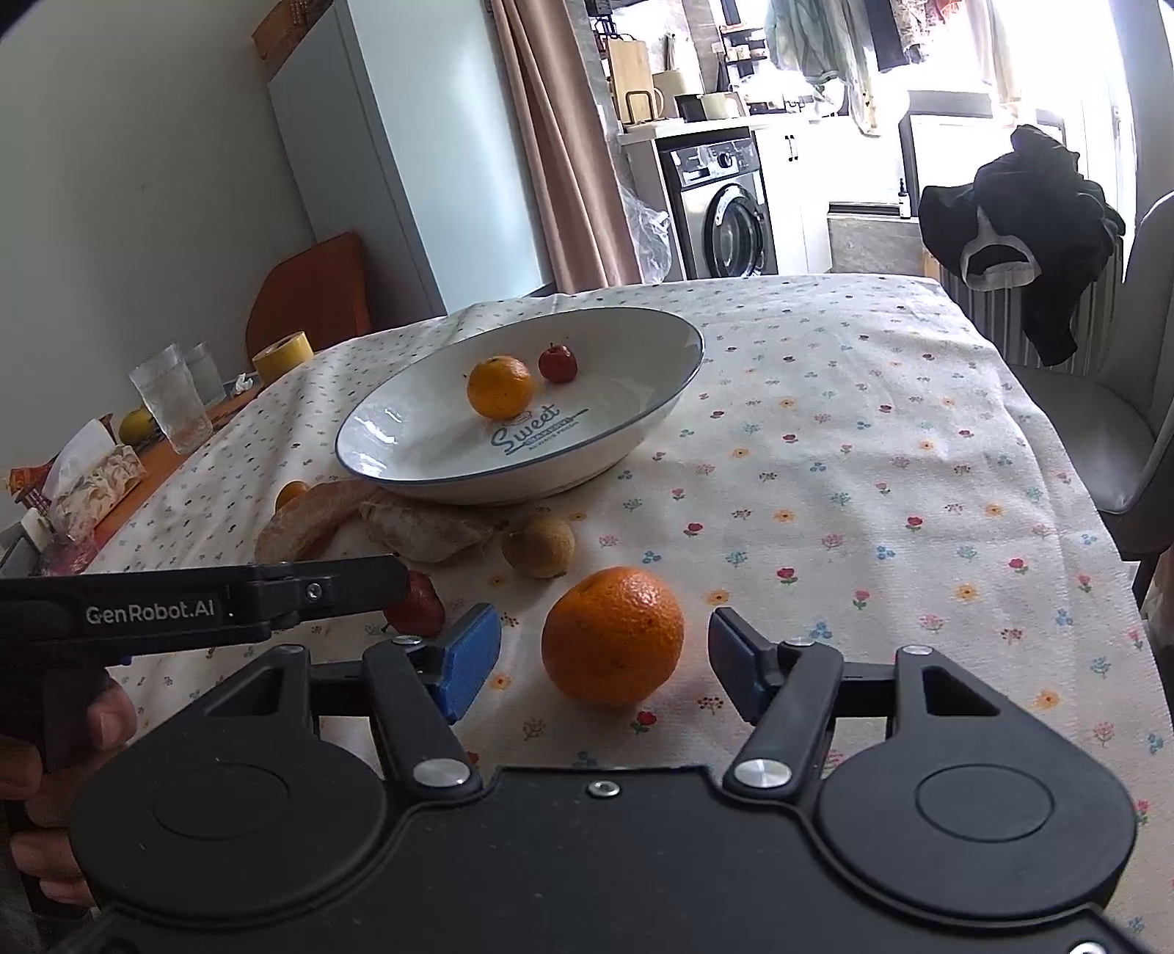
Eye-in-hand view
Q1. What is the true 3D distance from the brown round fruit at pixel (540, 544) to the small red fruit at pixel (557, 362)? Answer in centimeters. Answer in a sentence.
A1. The distance of the brown round fruit at pixel (540, 544) from the small red fruit at pixel (557, 362) is about 16.8cm.

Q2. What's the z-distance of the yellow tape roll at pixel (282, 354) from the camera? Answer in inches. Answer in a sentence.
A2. The yellow tape roll at pixel (282, 354) lies at roughly 23.1in from the camera.

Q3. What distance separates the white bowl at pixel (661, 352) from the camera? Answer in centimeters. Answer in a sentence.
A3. The white bowl at pixel (661, 352) is at a depth of 30.3cm.

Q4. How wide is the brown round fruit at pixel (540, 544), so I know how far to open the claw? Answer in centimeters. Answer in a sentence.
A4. The brown round fruit at pixel (540, 544) measures 2.8cm across.

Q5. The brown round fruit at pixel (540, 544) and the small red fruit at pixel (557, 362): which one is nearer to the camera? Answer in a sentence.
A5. For the brown round fruit at pixel (540, 544) versus the small red fruit at pixel (557, 362), closer to the camera is the brown round fruit.

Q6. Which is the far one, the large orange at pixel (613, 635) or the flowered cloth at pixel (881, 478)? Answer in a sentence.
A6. From the camera's viewpoint, the farther of the large orange at pixel (613, 635) and the flowered cloth at pixel (881, 478) is the flowered cloth.

